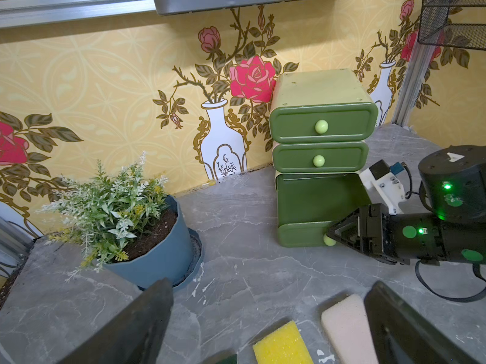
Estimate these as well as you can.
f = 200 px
### Printing this photo line by line beginning at the top, would the round light green knob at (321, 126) start printing earlier than the potted plant? Return JSON.
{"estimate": "yes"}

### Suppose a radar at the camera lens pinged once. Would the echo off the round light green knob arrive before the echo off the potted plant? Return JSON.
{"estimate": "no"}

### To make the round light green knob bump the potted plant by a sideways shove, should the shove go leftward or rightward, as the camera sees it? Return JSON.
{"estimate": "leftward"}

### What sign is the potted plant's horizontal offset from centre if leftward counts as positive, negative or positive? Return JSON.
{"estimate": "positive"}

### Suppose a robot must pull the round light green knob, not push it, so it ends up further off-centre in the image. Which side of the round light green knob should the gripper hold, right or left? Return JSON.
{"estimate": "right"}

